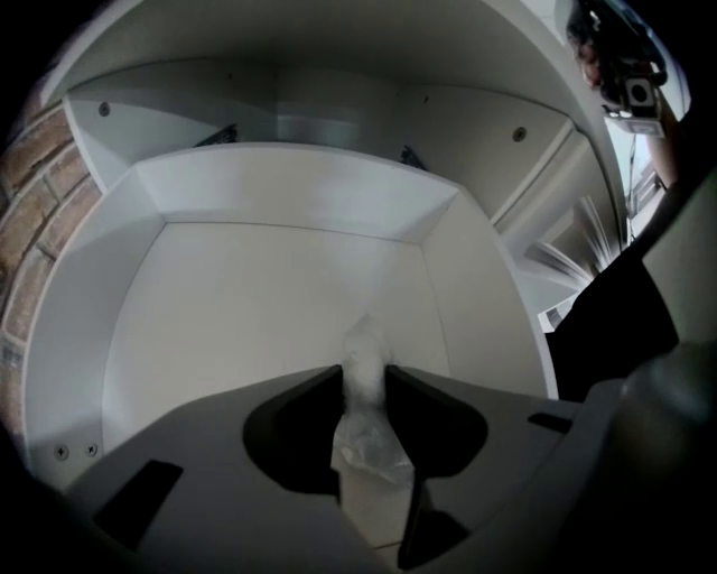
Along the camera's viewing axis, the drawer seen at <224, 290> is 5 inches out.
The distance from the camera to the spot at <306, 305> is 5 inches.
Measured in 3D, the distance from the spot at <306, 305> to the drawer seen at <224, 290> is 3 inches.
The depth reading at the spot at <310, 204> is 5 inches.
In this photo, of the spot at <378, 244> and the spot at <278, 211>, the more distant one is the spot at <378, 244>.
